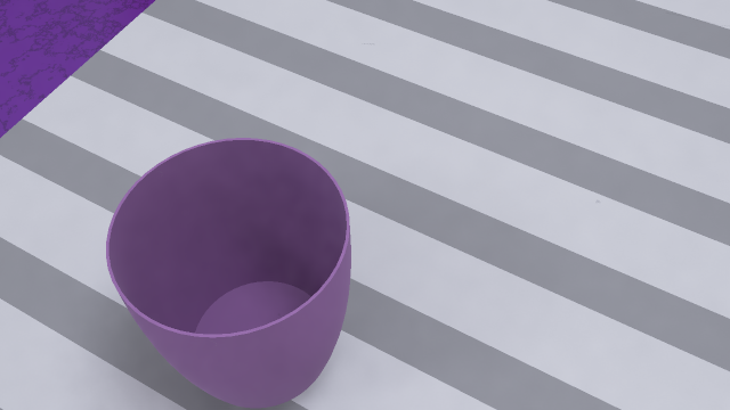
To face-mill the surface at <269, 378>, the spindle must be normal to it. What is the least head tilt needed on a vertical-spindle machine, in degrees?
83°
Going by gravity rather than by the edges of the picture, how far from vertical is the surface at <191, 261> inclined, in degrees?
10°
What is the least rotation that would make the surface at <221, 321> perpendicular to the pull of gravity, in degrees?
0°
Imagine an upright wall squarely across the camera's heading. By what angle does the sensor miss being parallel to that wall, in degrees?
53°
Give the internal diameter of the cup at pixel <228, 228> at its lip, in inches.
3.1 in
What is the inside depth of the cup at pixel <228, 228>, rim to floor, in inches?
3.1 in
